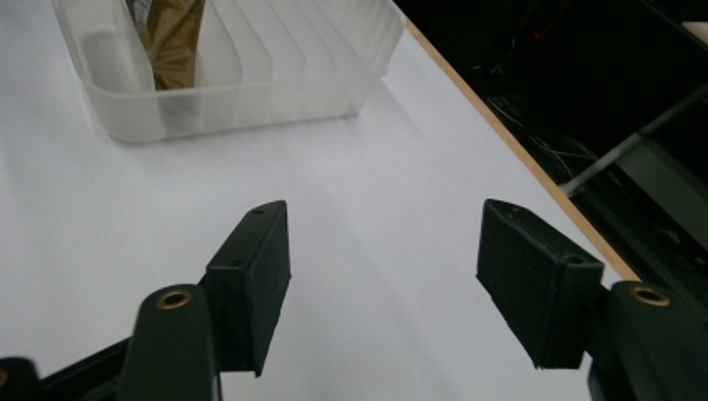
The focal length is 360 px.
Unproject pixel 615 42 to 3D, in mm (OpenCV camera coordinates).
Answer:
(1002, -603, 1378)

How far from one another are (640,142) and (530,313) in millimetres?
1690

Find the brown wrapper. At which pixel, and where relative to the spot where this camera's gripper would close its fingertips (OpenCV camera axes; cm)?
(171, 42), offset (-12.2, -10.5, 11.2)

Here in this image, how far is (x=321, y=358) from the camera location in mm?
212

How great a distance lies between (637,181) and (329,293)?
5.440ft

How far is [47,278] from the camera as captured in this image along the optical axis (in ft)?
0.61

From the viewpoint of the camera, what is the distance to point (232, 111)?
10.15 inches

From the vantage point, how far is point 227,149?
10.58 inches

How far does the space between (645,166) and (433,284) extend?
1.57 m

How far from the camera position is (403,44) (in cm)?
46.1

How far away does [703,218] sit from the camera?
1322 mm

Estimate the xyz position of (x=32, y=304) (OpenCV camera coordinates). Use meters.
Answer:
(-0.157, 0.051, 0.176)

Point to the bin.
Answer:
(249, 82)

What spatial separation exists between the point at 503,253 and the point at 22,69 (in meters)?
0.33

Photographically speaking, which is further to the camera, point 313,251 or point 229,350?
point 313,251

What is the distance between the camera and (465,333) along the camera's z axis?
257 millimetres

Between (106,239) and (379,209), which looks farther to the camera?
(379,209)

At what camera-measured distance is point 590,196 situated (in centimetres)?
175.8

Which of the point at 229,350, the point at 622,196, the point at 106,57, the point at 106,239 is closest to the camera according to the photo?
the point at 229,350
